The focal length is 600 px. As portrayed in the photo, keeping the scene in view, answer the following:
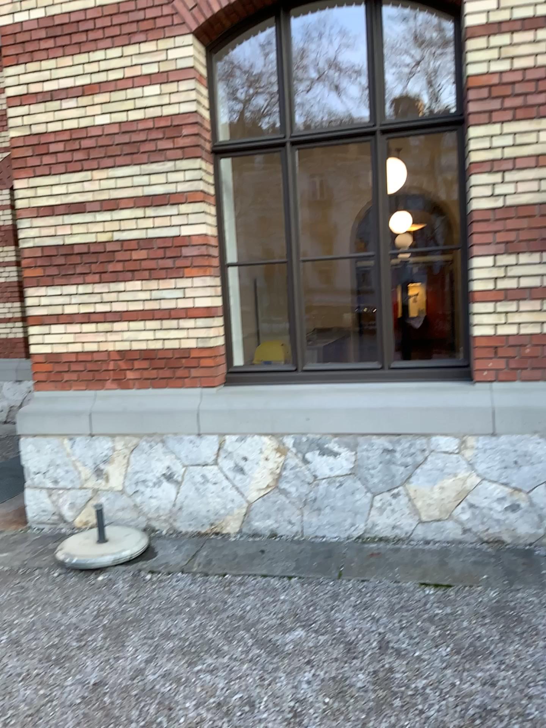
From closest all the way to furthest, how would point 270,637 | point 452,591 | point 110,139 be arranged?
1. point 270,637
2. point 452,591
3. point 110,139

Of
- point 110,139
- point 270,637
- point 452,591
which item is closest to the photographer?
point 270,637

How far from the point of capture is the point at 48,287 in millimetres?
4398

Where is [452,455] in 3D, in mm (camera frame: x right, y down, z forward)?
(1125, 618, 3756)

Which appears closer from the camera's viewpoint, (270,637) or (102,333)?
(270,637)

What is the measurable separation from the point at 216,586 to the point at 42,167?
309 centimetres

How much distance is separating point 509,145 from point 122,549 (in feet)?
11.4

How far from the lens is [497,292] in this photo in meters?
3.70

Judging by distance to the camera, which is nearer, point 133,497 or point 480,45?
point 480,45

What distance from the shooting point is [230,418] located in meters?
4.07

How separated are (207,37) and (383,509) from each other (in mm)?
3330

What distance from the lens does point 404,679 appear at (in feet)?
8.25

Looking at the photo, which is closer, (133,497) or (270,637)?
(270,637)

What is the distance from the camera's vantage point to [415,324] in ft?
13.4

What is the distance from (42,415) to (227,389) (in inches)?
55.4

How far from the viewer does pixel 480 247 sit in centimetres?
371

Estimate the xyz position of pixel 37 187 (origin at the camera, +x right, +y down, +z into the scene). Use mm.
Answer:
(-1688, -1210, 4328)

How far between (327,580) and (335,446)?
2.76 ft

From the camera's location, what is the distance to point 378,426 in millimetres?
3848

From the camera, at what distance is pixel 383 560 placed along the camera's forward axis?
3.62 m

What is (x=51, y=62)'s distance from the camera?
4230mm

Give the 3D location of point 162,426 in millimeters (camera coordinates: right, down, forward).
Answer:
(-763, 491, 4191)

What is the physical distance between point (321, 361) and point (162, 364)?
1131 mm
